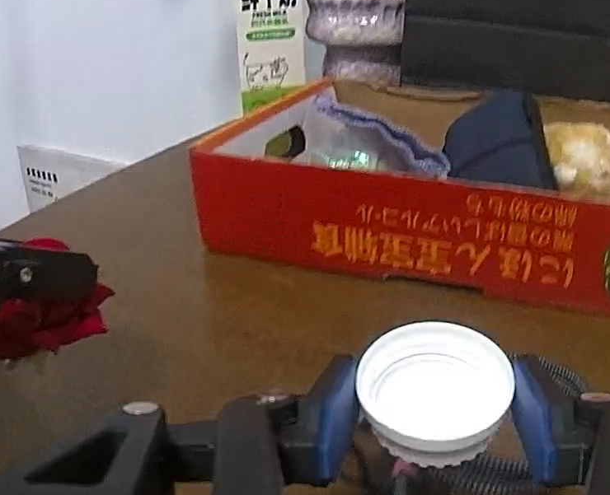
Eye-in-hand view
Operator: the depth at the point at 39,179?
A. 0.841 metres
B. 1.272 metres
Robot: B. 1.272 metres
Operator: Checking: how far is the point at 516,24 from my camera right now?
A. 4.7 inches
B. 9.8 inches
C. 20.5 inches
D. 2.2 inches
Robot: C. 20.5 inches
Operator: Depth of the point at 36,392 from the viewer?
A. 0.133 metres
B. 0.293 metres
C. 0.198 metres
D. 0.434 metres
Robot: B. 0.293 metres
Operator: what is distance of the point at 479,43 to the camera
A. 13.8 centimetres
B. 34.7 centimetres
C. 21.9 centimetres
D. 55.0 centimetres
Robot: D. 55.0 centimetres
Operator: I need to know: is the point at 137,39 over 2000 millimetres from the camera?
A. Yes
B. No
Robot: B. No
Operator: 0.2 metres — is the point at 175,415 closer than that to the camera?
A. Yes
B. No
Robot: B. No
